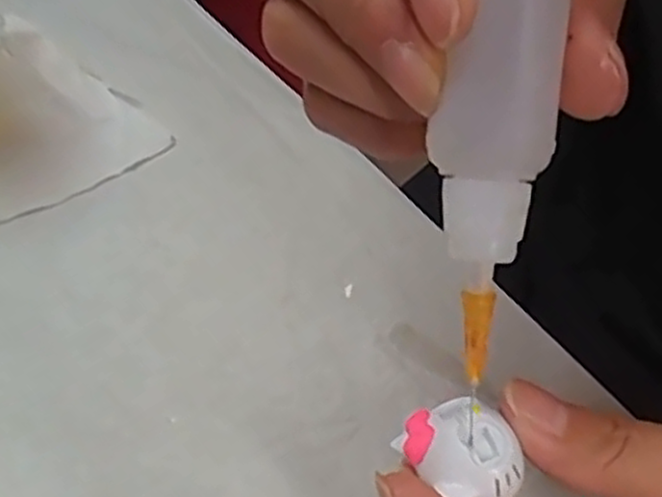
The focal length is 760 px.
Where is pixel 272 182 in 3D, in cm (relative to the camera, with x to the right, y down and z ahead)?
(-2.0, -2.3, 28.4)

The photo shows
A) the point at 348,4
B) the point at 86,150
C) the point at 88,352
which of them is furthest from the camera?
the point at 86,150

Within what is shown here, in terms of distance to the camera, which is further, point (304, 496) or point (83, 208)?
point (83, 208)

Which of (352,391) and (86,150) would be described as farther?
(86,150)

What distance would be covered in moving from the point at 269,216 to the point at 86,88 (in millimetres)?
96

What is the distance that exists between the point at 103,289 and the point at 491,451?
17.1 cm

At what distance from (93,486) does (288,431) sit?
0.202 feet

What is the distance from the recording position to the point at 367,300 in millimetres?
262

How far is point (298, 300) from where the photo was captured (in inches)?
10.41

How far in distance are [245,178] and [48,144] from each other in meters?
0.076

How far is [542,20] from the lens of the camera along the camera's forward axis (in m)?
0.128

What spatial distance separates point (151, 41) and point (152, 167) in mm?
59

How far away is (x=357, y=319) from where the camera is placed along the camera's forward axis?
0.260 metres

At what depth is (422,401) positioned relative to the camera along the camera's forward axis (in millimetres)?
243

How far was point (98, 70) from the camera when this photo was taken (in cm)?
32.2

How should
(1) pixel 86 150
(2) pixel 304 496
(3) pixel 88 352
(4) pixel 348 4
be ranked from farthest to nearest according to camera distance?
(1) pixel 86 150 → (3) pixel 88 352 → (2) pixel 304 496 → (4) pixel 348 4

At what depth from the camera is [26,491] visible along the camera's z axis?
245 millimetres

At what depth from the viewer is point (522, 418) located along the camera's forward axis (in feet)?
0.487

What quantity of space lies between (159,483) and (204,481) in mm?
14

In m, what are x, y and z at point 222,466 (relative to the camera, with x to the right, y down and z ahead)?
(-0.034, 0.069, 0.242)

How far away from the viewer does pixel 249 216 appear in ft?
0.914

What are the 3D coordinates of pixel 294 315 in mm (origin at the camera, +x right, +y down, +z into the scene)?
(-12, 23, 262)

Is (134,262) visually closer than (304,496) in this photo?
No
